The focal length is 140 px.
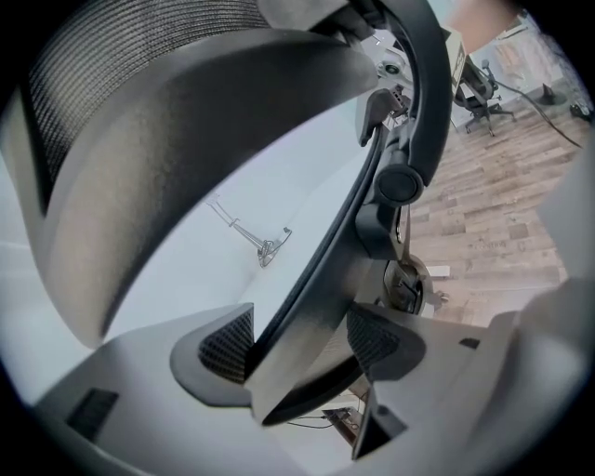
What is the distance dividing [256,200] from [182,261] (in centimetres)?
50.1

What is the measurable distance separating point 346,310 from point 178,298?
831 millimetres

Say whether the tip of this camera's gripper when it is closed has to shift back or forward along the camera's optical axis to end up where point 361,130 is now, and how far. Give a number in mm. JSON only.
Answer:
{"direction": "forward", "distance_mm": 67}

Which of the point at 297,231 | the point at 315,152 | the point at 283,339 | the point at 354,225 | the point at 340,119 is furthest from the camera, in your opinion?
the point at 340,119

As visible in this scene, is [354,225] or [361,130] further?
[361,130]

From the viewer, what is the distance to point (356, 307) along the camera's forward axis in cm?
10.0

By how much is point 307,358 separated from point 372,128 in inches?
11.86

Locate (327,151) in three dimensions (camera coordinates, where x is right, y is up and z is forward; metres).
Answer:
(0.233, 0.717, 1.050)

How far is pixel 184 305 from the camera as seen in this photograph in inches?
21.98

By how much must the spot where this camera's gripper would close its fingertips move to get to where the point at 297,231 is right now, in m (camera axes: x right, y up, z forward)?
(-0.019, 0.076, 0.501)

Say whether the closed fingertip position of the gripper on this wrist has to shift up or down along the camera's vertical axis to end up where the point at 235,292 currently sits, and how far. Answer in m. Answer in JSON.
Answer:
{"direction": "down", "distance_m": 0.230}

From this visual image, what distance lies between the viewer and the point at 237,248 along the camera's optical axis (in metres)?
0.643

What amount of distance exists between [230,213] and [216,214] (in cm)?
7.4

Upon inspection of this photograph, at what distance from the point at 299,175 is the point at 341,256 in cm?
88.3

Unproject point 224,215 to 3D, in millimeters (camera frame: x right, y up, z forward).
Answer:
(-354, 104, 613)

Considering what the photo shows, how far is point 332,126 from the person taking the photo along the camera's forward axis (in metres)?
1.166

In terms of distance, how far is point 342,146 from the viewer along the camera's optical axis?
3.721 ft

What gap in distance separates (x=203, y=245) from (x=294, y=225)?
1.550 feet

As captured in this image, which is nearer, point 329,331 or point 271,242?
point 329,331

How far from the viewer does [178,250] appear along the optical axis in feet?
1.934

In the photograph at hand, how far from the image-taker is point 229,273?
2.132 feet

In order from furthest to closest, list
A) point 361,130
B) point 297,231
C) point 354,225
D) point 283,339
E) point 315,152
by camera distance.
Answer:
point 315,152 > point 297,231 > point 361,130 > point 354,225 > point 283,339

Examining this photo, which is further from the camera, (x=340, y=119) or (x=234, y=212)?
(x=340, y=119)

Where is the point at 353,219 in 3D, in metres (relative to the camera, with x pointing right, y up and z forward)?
(0.043, 0.014, 0.107)

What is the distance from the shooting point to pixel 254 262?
656 mm

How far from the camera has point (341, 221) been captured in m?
0.106

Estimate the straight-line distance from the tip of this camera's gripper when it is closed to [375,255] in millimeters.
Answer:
69
